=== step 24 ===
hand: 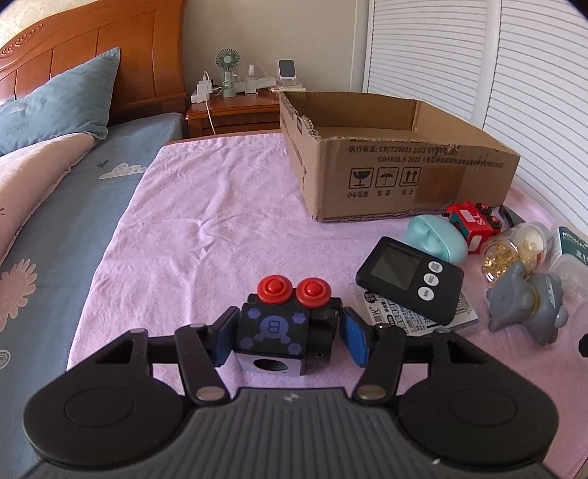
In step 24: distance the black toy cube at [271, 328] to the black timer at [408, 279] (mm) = 94
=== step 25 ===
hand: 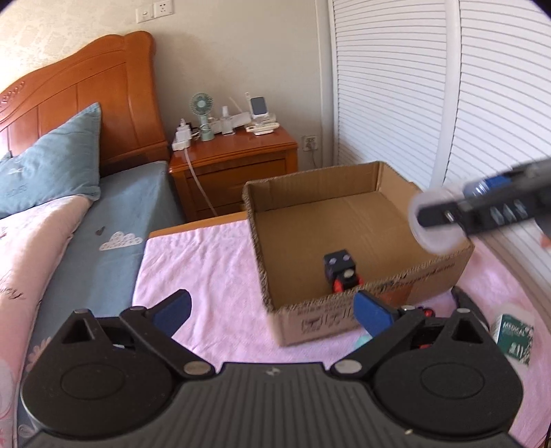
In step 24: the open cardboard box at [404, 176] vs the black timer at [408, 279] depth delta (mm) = 52
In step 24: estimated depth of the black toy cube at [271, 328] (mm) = 124
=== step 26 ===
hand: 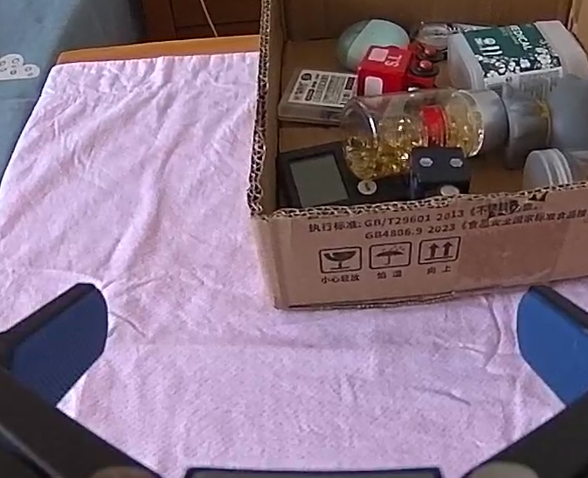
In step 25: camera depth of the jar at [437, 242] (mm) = 164
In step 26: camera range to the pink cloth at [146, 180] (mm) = 420
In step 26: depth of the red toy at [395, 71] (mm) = 381
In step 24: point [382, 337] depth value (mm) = 88
